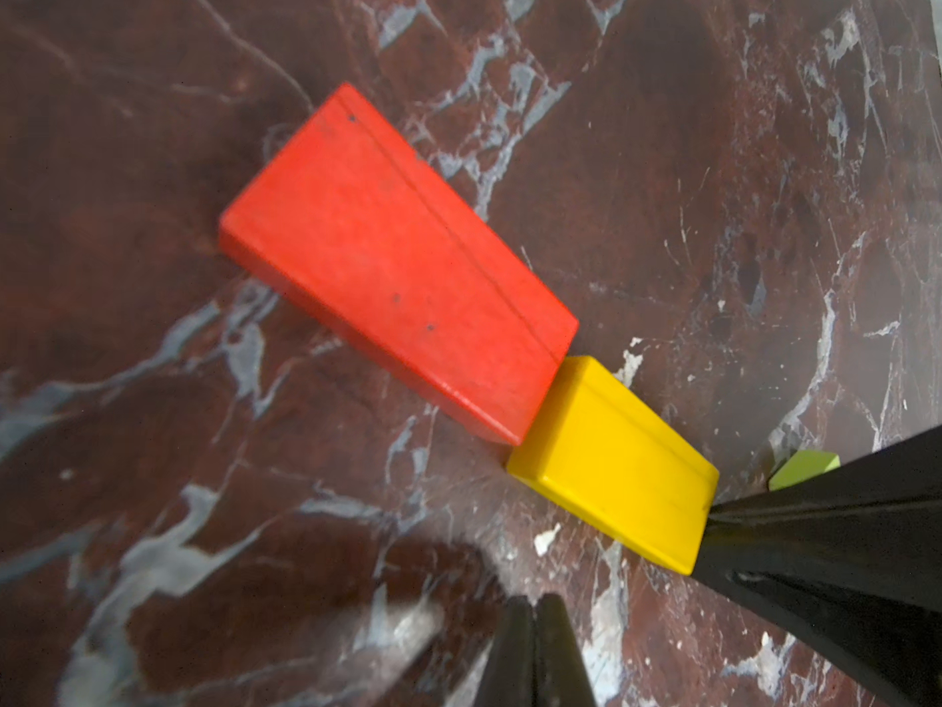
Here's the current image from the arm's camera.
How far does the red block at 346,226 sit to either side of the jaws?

left by 30mm

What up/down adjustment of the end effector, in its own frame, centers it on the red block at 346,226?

up by 75mm

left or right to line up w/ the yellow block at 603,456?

right

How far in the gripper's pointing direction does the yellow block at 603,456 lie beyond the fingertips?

20mm

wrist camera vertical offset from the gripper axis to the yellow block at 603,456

up by 25mm

